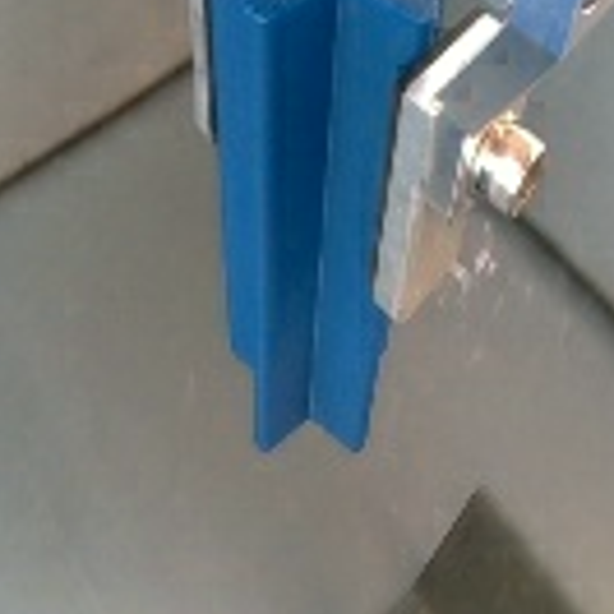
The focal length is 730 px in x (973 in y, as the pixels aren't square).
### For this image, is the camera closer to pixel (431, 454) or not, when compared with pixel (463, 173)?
no

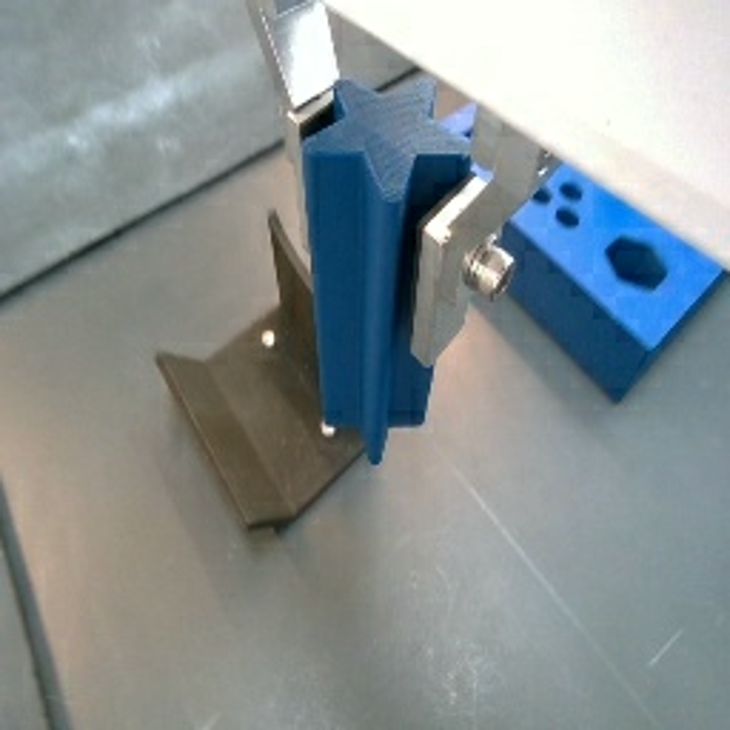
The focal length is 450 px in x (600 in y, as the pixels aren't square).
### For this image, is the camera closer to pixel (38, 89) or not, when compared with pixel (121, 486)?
no

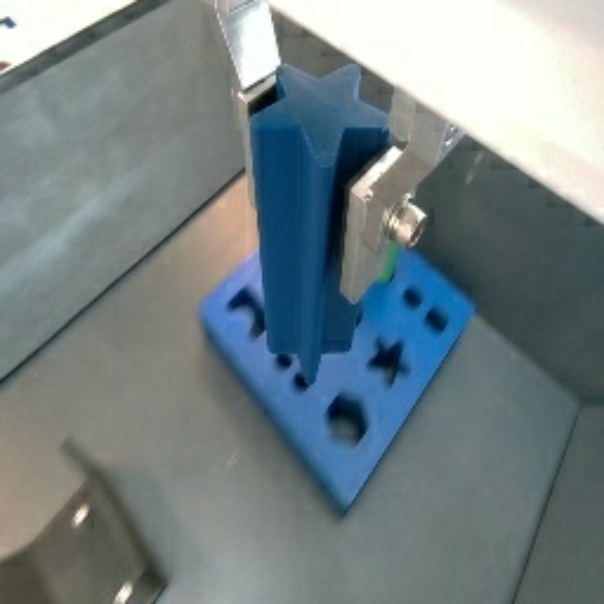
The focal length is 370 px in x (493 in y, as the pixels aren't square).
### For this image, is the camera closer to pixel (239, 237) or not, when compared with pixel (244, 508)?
no

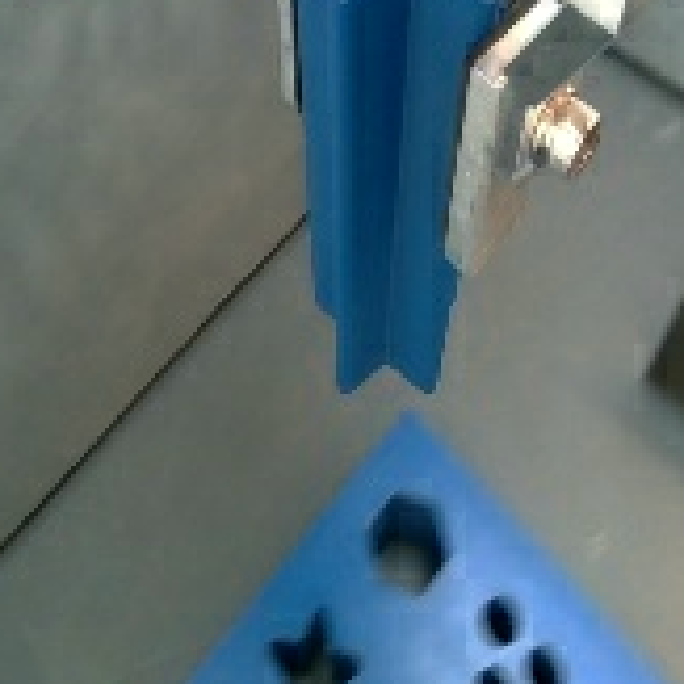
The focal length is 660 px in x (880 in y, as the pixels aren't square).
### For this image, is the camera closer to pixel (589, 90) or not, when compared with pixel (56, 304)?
no

